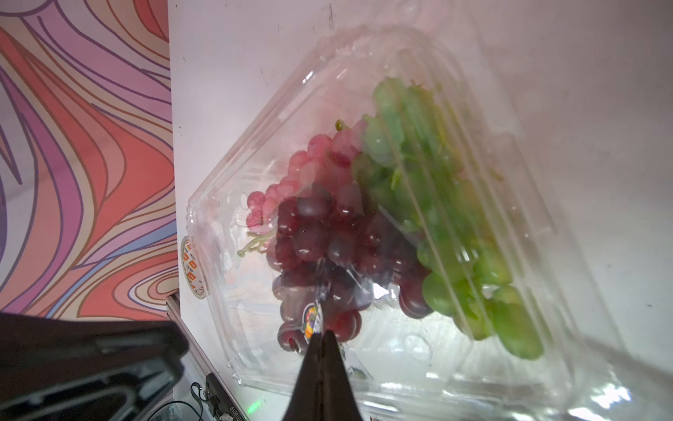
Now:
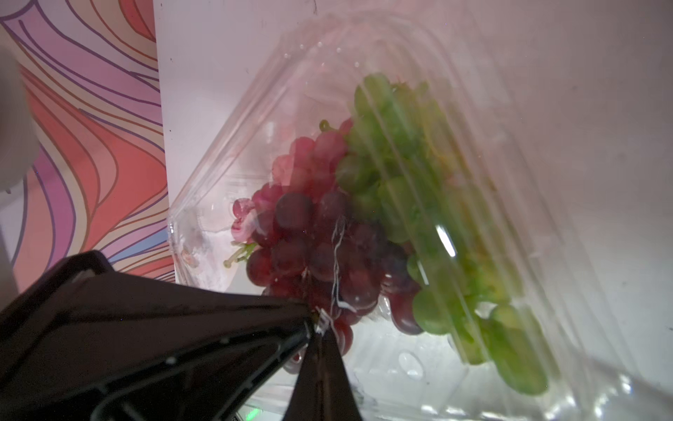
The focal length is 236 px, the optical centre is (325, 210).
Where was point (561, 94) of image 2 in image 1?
[556, 97]
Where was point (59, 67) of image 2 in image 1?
[74, 62]
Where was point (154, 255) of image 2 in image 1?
[159, 249]
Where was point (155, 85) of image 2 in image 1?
[166, 83]
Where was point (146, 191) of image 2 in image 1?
[152, 186]
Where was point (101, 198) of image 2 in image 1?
[109, 191]
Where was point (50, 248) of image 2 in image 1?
[57, 240]
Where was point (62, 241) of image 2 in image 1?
[69, 233]
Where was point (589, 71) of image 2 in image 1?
[581, 78]
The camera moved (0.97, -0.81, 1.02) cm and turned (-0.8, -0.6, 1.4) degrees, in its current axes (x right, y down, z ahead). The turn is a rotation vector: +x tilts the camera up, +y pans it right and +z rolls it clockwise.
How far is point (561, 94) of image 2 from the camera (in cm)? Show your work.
Same point in image 1: (556, 97)
Lens distortion: small, but non-square pixels can throw off triangulation
Depth by eye ≈ 9.6 cm
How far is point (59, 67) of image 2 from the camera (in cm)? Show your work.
Same point in image 1: (74, 62)
Lens distortion: small, but non-square pixels can throw off triangulation
Depth by eye ≈ 32.7 cm
